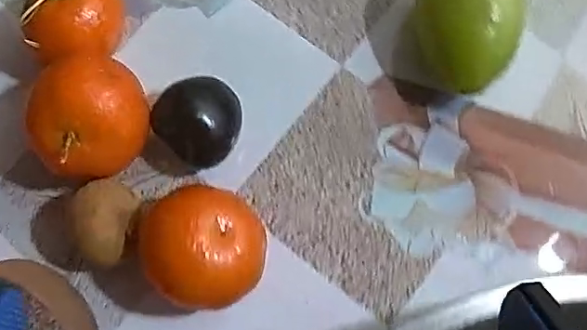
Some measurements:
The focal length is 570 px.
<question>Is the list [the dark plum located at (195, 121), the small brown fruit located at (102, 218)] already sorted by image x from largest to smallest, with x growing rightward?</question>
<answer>Yes.</answer>
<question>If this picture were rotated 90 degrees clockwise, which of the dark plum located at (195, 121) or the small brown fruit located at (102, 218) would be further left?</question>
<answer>The small brown fruit.</answer>
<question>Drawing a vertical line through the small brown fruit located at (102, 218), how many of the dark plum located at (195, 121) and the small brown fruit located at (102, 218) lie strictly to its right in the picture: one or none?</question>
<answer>One.</answer>
